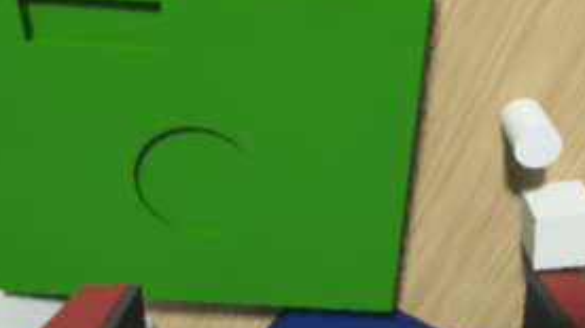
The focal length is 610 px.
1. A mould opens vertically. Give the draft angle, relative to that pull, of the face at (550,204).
0 deg
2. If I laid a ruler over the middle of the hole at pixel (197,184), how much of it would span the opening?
50 mm
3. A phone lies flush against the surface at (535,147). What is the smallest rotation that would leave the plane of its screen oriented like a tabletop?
0 deg
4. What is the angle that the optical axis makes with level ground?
61 deg
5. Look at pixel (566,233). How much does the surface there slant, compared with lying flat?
0 deg
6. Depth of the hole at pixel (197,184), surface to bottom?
3 mm
